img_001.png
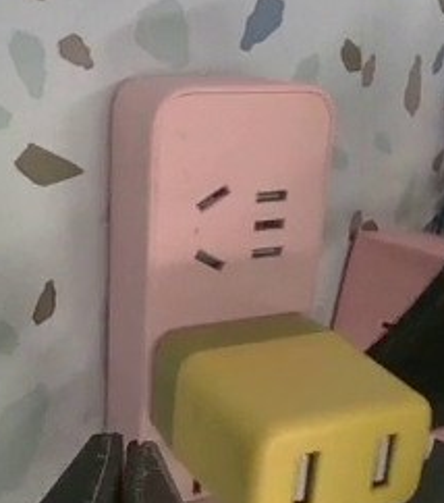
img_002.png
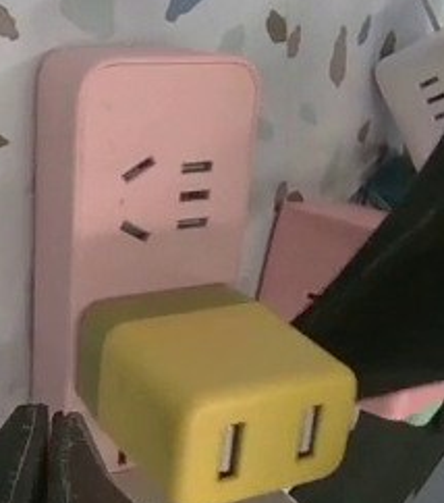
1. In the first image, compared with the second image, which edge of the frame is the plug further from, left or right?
left
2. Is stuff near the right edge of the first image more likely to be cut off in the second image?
no
